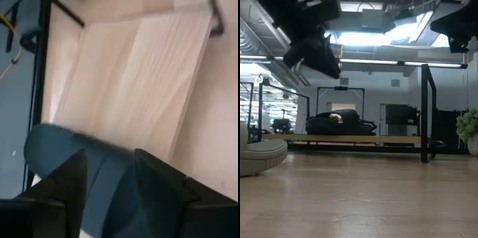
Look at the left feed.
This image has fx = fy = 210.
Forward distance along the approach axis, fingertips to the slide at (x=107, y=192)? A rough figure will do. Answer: Close to 6 cm.
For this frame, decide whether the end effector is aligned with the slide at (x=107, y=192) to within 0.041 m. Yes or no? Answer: No
